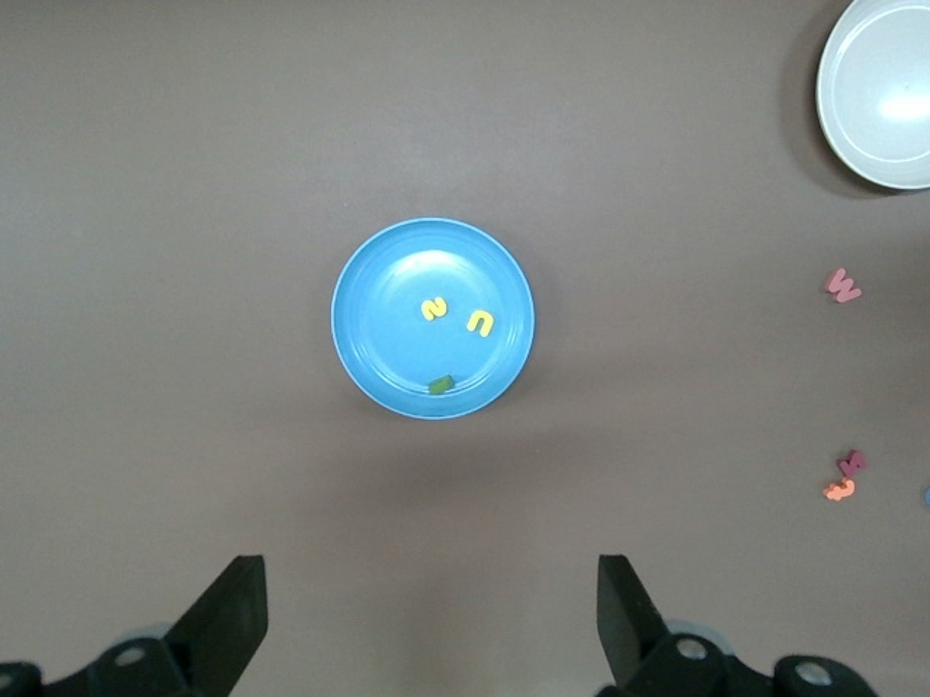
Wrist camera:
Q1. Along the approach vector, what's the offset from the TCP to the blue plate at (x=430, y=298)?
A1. 407 millimetres

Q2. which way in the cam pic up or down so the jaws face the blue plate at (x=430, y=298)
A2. up

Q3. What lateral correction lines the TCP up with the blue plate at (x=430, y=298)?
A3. left by 29 millimetres

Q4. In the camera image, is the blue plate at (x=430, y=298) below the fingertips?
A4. no

